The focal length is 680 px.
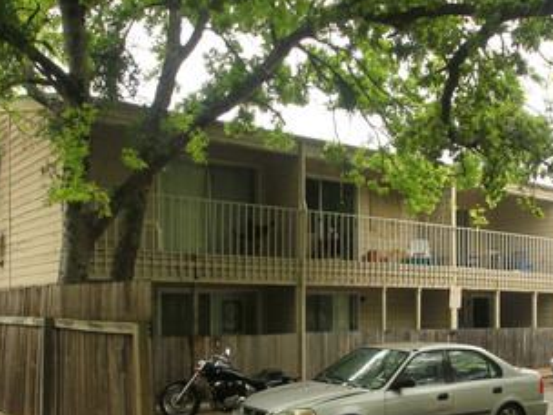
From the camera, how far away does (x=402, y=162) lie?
14.8 metres

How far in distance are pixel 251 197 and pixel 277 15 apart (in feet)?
19.8

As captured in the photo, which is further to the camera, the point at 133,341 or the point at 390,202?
the point at 390,202

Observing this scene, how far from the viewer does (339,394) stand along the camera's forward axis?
7.91m

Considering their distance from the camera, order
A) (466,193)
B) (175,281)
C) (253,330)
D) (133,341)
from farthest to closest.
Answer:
1. (466,193)
2. (253,330)
3. (175,281)
4. (133,341)

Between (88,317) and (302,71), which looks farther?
(302,71)

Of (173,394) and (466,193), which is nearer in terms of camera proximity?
(173,394)

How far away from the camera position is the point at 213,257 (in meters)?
14.0

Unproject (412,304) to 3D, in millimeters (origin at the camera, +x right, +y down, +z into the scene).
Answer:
(3994, 2859, 19492)

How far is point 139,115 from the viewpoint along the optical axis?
1311 centimetres

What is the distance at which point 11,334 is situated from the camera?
9417mm

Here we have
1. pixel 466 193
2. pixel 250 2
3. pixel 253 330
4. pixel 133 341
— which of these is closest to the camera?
pixel 133 341

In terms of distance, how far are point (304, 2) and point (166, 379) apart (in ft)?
22.7

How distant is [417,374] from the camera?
8481 millimetres

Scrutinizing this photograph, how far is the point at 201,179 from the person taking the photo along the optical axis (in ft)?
51.9

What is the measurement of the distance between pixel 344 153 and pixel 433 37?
20.3 ft

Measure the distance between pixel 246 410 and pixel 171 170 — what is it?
813 cm

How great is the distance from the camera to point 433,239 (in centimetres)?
1803

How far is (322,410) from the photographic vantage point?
7595mm

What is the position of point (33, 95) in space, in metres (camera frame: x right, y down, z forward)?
(-4.09, -1.86, 12.38)

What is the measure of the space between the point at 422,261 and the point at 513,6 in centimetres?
1099

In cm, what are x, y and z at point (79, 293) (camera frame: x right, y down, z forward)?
(-211, 95, 756)

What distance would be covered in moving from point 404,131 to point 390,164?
8.13ft
